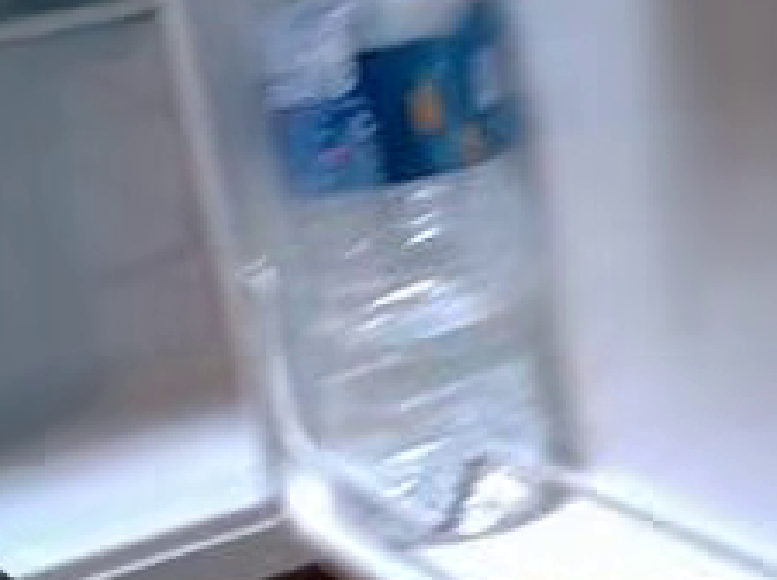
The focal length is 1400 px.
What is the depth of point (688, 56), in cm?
29.7
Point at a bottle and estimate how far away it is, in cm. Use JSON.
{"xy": [412, 264], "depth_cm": 35.1}
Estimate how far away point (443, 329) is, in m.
0.361
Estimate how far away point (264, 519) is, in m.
0.501
